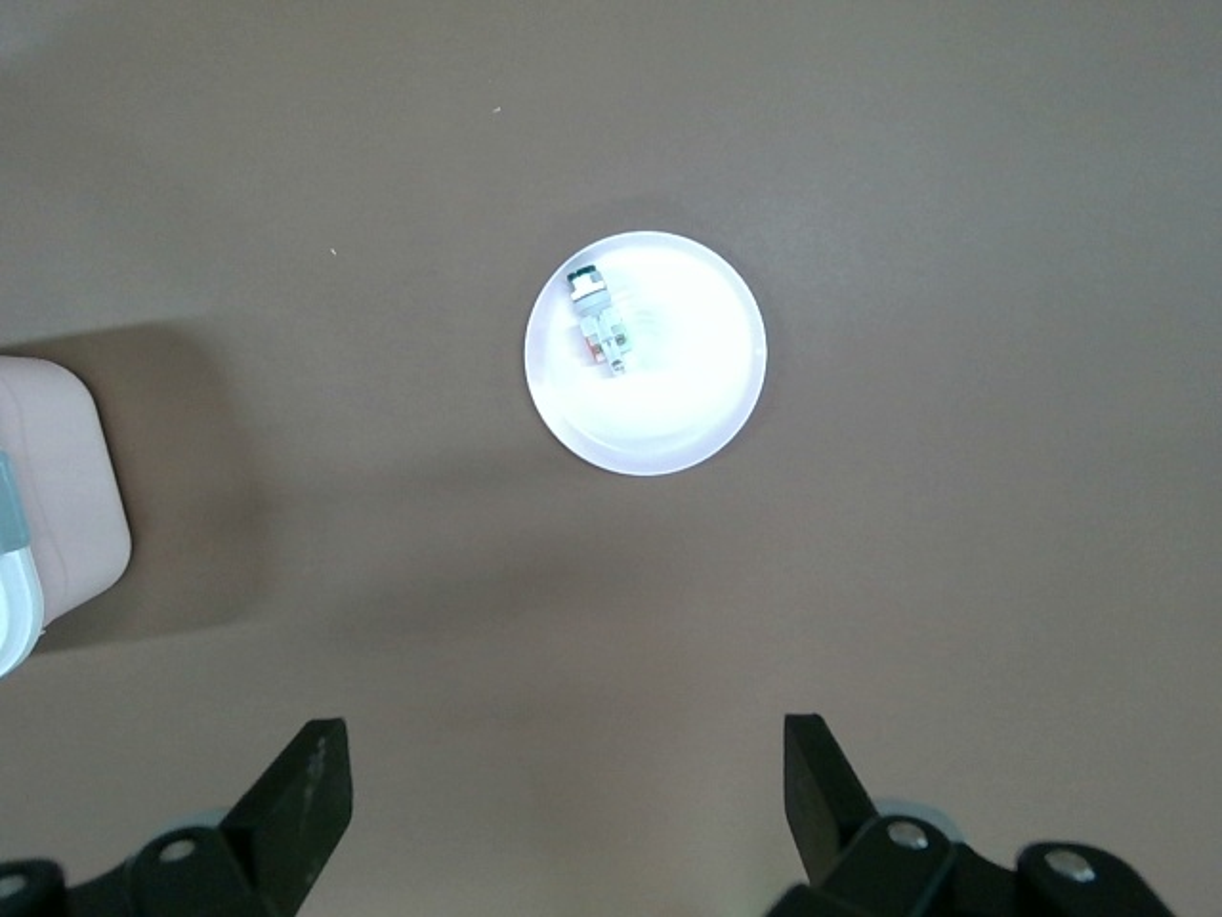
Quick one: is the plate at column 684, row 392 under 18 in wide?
Yes.
